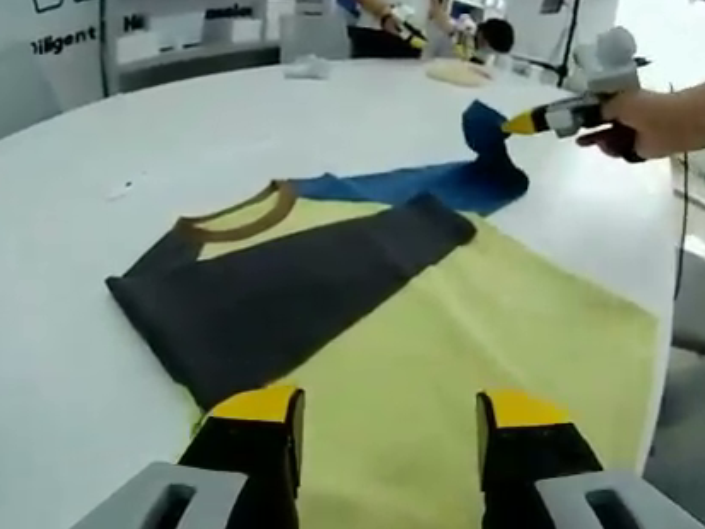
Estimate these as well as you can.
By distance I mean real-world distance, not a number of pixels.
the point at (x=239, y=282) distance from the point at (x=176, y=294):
53 millimeters.
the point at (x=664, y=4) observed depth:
2594 millimeters.
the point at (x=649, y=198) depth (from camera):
509 millimeters.
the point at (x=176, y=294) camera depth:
261 millimeters.
